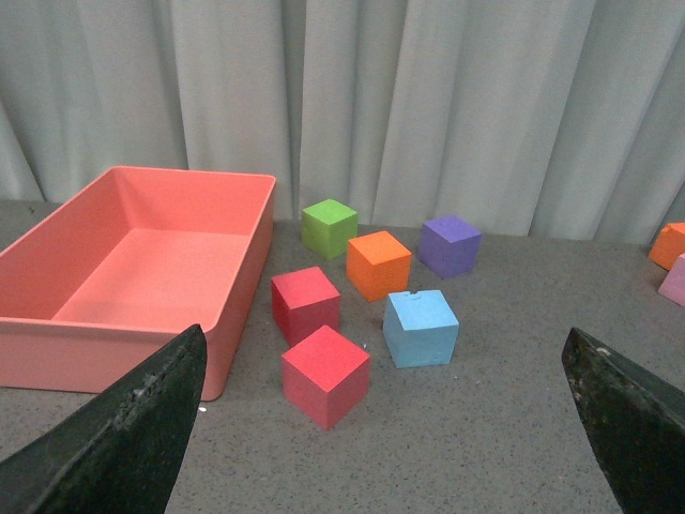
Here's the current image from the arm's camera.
### Looking at this photo, what's the depth of the spot at (119,99)?
~0.634 m

### how far away is the spot at (346,348) from the spot at (227,313)
~0.117 m

### Depth-wise, which is further back, the spot at (227,313) or the spot at (141,441)?
The spot at (227,313)

### How far is the spot at (274,95) from me, looking through this camera?
~0.627 m

### Next, the distance between the spot at (361,281) and the spot at (141,441).
~0.495 m

### Distance from camera: which is greater, the spot at (346,348) or the spot at (401,281)?
The spot at (401,281)

